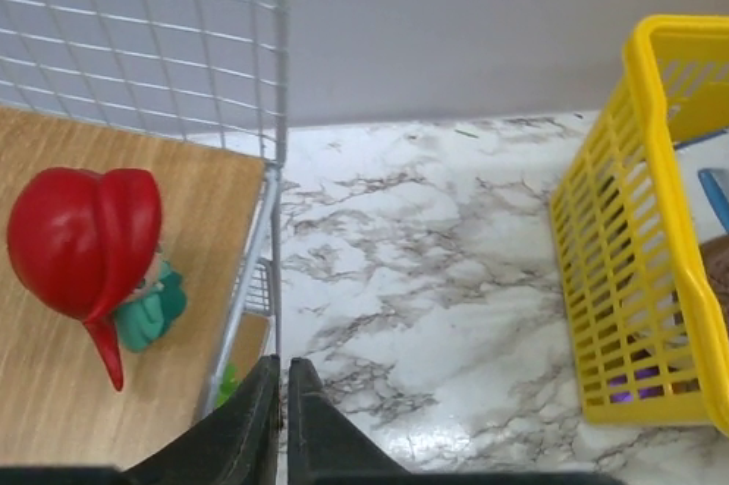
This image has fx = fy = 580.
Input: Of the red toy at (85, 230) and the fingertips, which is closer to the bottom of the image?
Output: The fingertips are closer to the bottom edge than the red toy at (85, 230).
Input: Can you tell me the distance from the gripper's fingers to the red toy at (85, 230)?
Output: About 60 millimetres from the red toy.
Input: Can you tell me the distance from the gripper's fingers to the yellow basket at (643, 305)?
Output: About 408 millimetres from the yellow basket.
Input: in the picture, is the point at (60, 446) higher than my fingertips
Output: No.
